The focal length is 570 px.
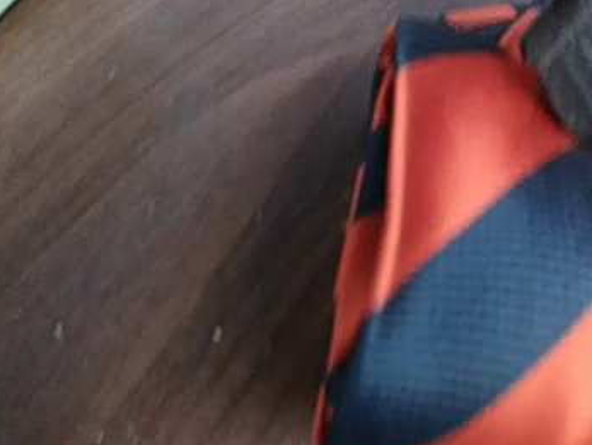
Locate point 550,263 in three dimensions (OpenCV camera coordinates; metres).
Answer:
(0.031, 0.005, 0.065)

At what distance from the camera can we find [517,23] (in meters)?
0.11

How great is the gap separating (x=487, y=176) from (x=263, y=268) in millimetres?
59

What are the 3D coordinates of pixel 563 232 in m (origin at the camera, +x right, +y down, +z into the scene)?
(0.033, 0.001, 0.066)

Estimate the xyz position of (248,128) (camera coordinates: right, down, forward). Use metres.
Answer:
(-0.011, -0.022, 0.135)

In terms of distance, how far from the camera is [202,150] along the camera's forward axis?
0.13m

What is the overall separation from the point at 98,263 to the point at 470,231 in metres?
0.08

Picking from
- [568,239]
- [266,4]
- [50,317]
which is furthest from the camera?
[266,4]

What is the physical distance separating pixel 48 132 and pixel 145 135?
2.6cm

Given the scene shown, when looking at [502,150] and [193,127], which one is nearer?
[502,150]

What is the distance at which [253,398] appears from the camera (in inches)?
4.19

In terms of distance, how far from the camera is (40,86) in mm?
141

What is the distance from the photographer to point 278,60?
0.475 feet

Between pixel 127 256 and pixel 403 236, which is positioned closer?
pixel 403 236

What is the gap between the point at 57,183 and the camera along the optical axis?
0.13m

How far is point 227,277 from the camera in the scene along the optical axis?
0.12m

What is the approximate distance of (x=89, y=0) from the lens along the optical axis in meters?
0.16

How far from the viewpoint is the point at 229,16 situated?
6.02 inches

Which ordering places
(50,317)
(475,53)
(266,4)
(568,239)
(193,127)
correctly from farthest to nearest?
(266,4) → (193,127) → (50,317) → (475,53) → (568,239)

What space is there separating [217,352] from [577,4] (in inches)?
3.55

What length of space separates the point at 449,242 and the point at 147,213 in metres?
0.08

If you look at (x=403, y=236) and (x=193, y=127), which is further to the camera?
(x=193, y=127)

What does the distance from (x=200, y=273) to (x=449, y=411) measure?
6.7cm
